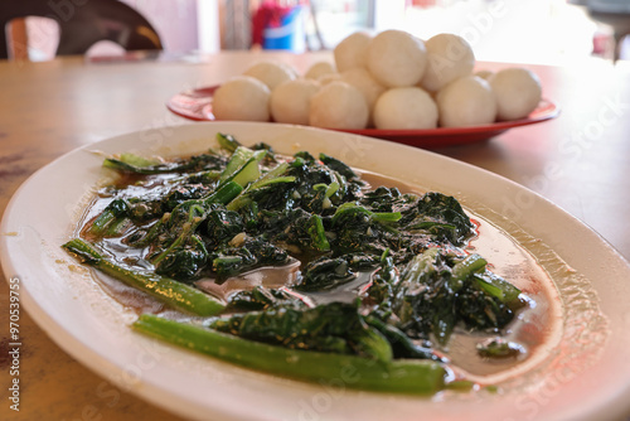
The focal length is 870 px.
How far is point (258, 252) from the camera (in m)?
0.371
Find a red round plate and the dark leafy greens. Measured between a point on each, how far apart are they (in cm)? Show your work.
Red round plate: pixel (416, 139), depth ≈ 51.9 cm
Dark leafy greens: pixel (284, 221), depth ≈ 40.0 cm
Offset in the image plane ≈ 8.9 cm
Depth offset = 51.9 − 40.0 = 11.9 cm
Total distance = √(offset in the image plane² + depth offset²) = √(8.9² + 11.9²) = 14.9 cm
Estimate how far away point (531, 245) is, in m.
0.378
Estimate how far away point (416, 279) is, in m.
0.340
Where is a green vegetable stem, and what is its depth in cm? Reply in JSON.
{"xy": [301, 359], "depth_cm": 28.9}
